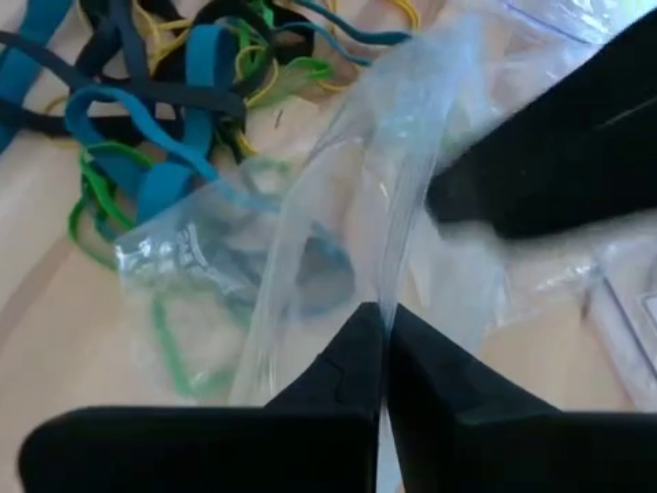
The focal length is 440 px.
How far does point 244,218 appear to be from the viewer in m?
0.241

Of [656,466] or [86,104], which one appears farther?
[86,104]

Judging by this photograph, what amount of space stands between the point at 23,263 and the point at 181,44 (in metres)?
0.152

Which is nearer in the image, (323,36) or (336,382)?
(336,382)

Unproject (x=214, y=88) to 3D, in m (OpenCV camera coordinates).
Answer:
(-0.063, -0.087, 0.245)

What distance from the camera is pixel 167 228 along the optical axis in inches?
9.15

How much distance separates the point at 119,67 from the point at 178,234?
0.382 ft

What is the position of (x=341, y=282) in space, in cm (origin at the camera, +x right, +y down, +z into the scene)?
(0.7, 1.8, 22.4)

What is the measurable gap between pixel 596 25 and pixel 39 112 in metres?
0.387

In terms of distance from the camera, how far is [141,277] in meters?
0.229

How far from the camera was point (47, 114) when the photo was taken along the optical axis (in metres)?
0.261

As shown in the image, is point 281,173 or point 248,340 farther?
point 281,173

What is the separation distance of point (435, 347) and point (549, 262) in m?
0.202

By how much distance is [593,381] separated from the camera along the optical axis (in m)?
0.226

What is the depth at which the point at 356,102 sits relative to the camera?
277mm

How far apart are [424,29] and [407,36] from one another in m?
0.026

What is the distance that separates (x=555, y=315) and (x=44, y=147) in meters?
0.302

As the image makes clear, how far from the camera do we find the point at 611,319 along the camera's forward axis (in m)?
0.239

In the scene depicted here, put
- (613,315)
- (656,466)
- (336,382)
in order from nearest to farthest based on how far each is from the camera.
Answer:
(656,466), (336,382), (613,315)

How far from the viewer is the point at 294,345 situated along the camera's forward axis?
8.43 inches

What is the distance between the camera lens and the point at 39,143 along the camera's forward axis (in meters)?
0.255

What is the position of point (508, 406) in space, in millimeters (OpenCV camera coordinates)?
(24, 22, 59)

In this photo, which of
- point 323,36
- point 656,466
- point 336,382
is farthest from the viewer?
point 323,36
